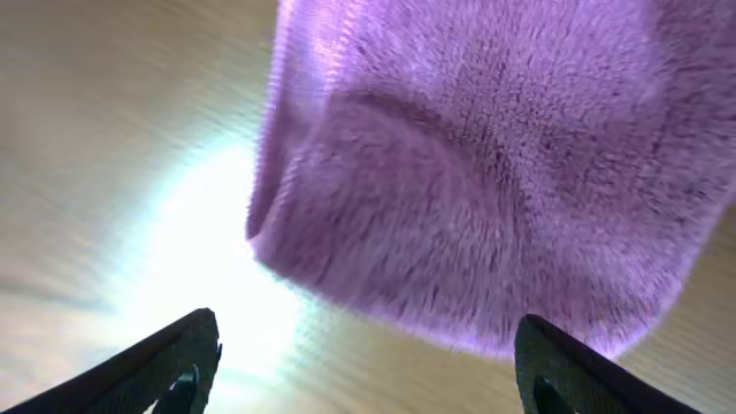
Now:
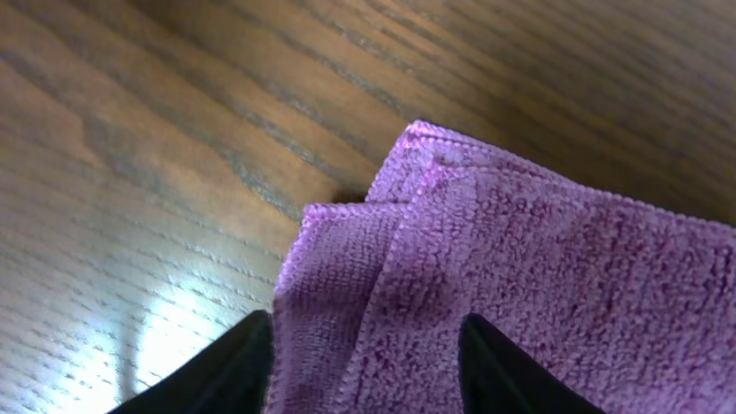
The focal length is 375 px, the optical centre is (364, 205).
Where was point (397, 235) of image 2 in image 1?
out of view
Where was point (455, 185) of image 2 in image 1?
out of view
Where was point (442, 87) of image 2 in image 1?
out of view
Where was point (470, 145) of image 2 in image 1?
out of view
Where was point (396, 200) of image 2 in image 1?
out of view
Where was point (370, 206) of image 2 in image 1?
out of view
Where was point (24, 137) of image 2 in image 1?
out of view
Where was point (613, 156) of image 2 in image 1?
out of view
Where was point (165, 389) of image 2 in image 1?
on the gripper
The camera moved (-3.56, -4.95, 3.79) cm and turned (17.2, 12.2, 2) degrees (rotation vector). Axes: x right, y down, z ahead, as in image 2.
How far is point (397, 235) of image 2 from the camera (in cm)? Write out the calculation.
Same point in image 1: out of view, so can't triangulate
Estimated depth ≈ 10.2 cm
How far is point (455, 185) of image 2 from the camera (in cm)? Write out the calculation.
Same point in image 1: out of view, so can't triangulate
Estimated depth ≈ 10.3 cm
